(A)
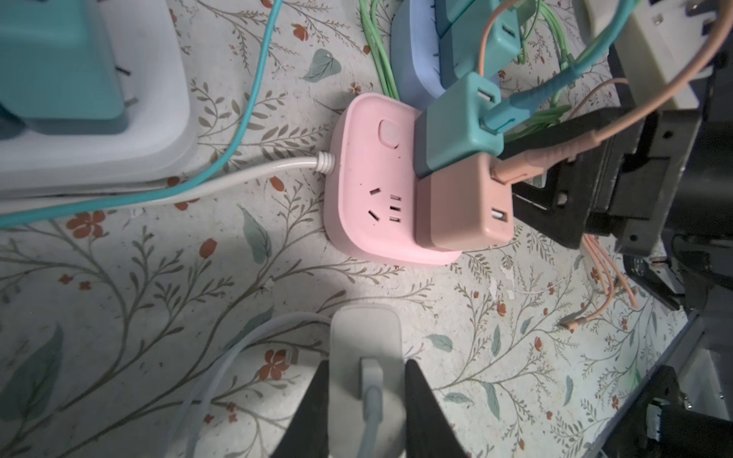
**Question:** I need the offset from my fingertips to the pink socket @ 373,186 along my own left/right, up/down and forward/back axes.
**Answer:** Right 1 centimeter; up 4 centimeters; forward 8 centimeters

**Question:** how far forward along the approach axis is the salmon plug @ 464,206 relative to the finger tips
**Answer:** Approximately 6 centimeters

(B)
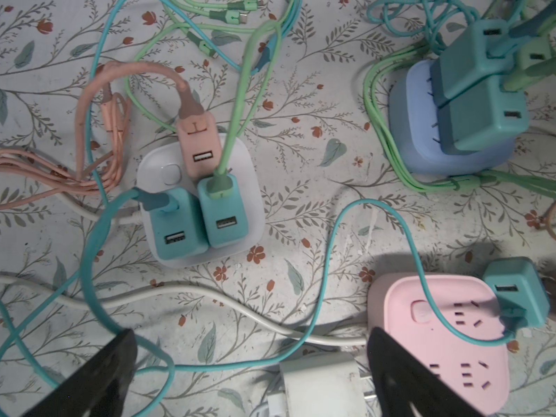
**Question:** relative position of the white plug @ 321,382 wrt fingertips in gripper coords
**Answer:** Right 5 centimeters; down 10 centimeters; forward 4 centimeters

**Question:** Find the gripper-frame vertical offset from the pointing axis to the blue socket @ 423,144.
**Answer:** Up 4 centimeters

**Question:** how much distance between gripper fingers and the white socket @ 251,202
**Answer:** Approximately 11 centimeters

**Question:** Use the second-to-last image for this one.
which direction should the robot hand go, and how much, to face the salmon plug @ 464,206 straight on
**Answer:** Right 5 centimeters; up 4 centimeters

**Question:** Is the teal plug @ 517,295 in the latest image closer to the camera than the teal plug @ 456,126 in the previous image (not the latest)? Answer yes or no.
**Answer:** No

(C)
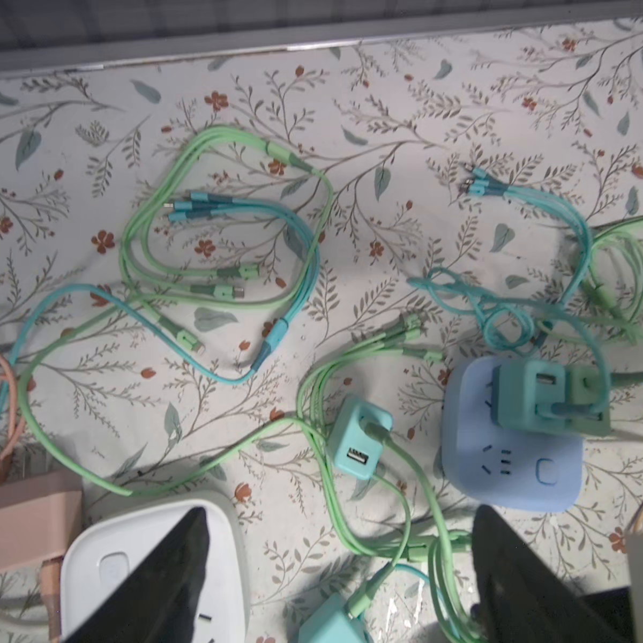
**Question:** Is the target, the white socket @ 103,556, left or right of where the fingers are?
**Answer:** Left

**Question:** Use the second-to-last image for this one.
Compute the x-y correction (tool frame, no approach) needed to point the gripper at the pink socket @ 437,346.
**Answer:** Right 15 centimeters; down 8 centimeters

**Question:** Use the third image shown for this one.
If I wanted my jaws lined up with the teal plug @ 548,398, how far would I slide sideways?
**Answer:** Right 13 centimeters

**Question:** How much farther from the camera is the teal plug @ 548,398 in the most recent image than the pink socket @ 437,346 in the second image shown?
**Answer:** 3 centimeters

